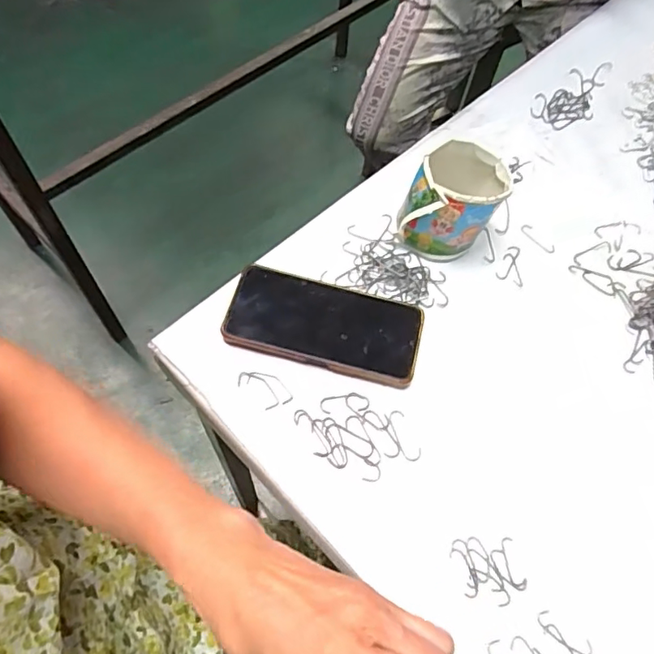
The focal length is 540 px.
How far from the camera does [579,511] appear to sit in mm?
427

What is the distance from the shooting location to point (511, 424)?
0.46 meters

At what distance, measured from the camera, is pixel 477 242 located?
0.54 metres

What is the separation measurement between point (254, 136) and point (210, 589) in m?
1.67

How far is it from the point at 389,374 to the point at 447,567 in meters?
0.16

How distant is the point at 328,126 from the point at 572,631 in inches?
66.54

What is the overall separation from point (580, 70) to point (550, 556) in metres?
0.59

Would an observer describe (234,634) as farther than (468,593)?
No

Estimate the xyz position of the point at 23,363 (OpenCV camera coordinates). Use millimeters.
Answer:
(-184, 22, 326)

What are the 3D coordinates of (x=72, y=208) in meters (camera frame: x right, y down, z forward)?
(-0.733, -0.343, 1.557)

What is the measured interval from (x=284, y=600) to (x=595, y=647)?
26.3 cm

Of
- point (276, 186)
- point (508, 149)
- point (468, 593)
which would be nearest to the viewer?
point (468, 593)

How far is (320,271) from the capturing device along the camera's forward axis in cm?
50.8

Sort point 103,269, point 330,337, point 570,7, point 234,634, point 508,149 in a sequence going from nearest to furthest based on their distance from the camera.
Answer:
point 234,634
point 330,337
point 508,149
point 570,7
point 103,269

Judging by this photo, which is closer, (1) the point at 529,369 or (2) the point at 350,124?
(1) the point at 529,369

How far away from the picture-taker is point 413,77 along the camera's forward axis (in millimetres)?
989

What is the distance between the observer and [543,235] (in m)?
0.56

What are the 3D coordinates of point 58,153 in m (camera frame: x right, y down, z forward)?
(-0.856, -0.553, 1.724)

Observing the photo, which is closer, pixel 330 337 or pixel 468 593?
pixel 468 593

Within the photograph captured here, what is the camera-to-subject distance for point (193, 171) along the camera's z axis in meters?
1.67

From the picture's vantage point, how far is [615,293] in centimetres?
52.6

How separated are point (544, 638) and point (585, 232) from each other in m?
0.38

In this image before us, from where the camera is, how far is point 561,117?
0.64 metres
